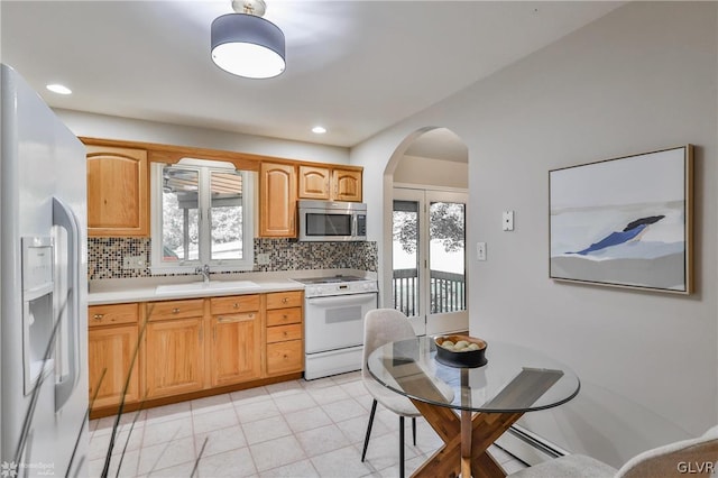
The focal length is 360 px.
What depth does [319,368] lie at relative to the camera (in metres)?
3.43

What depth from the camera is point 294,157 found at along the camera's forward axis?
13.1 feet

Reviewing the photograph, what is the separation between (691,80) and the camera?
4.88ft

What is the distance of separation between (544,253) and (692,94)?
3.14ft

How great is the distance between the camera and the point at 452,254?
4.86 m

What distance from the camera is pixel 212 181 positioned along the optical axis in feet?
11.5

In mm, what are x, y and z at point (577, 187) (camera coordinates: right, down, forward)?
(1150, -269, 1875)

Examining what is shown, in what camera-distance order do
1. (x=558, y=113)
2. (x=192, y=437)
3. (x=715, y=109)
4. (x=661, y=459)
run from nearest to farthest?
(x=661, y=459) → (x=715, y=109) → (x=558, y=113) → (x=192, y=437)

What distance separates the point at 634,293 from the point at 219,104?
3064 millimetres

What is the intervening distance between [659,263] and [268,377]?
9.82ft

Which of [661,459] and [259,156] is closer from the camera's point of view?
[661,459]

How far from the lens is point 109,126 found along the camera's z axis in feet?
10.3

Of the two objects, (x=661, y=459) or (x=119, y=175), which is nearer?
(x=661, y=459)

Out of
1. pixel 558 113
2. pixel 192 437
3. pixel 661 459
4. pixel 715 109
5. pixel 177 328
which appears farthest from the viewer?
pixel 177 328

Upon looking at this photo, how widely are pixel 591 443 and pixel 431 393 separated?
1052 millimetres

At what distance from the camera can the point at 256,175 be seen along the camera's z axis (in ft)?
12.0

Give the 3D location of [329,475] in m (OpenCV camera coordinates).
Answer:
(-0.17, 1.34, 2.02)

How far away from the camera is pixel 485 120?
2479mm

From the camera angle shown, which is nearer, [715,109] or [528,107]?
[715,109]

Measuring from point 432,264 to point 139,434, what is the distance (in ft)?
11.5

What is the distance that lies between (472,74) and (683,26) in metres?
1.11

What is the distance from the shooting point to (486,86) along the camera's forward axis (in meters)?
2.46

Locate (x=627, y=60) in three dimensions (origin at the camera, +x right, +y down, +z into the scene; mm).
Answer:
(1283, -854, 1698)
